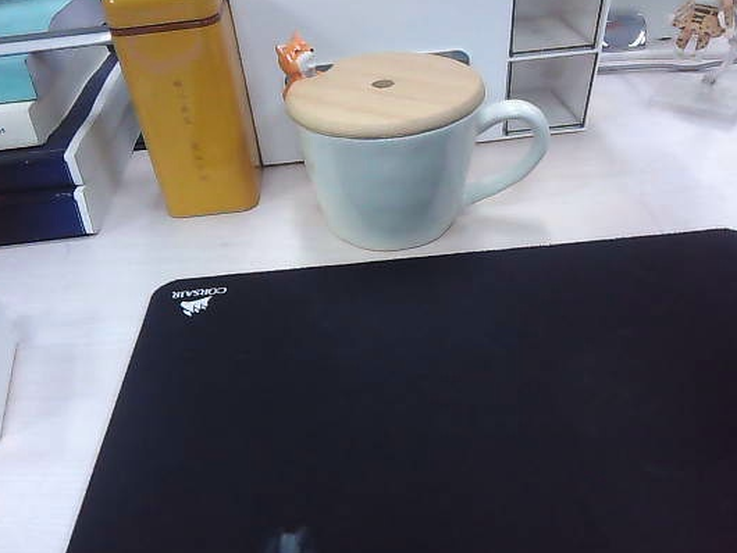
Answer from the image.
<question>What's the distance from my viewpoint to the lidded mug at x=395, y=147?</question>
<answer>Close to 31.5 cm.</answer>
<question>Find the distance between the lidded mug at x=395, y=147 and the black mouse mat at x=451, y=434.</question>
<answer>Somewhere around 14.3 cm.</answer>
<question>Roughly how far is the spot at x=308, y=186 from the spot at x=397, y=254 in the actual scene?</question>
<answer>Around 10.4 cm.</answer>
